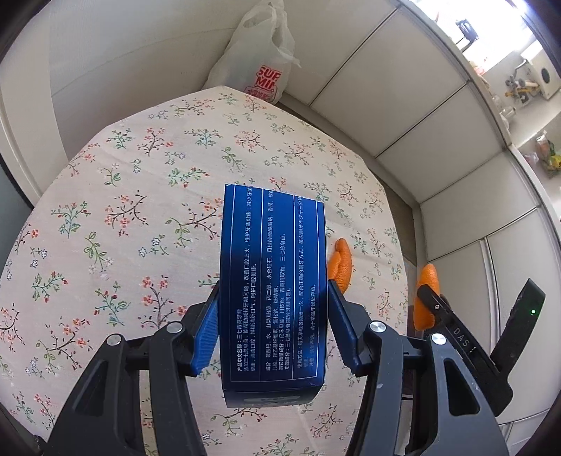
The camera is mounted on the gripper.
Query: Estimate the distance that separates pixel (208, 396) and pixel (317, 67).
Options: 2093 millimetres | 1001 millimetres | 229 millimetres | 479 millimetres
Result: 1001 millimetres
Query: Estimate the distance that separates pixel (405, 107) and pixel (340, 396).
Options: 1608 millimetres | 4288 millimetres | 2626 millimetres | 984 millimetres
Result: 984 millimetres
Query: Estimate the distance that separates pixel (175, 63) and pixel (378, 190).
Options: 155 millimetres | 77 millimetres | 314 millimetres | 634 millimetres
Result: 634 millimetres
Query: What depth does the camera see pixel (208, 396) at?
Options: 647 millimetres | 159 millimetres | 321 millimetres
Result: 159 millimetres
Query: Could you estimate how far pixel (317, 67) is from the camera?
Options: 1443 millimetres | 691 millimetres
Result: 691 millimetres
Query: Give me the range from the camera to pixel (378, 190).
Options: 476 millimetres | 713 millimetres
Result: 476 millimetres
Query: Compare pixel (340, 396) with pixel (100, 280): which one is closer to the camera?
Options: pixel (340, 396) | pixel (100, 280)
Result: pixel (100, 280)
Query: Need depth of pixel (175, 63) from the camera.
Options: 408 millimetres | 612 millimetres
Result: 408 millimetres
